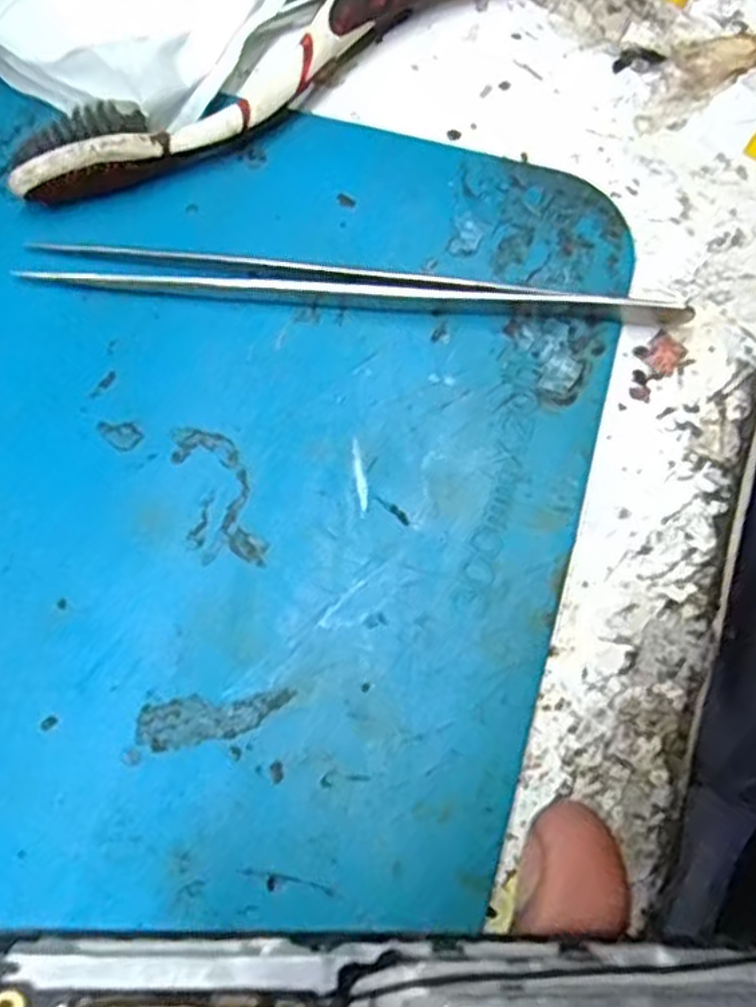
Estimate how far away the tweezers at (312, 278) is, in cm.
17.4
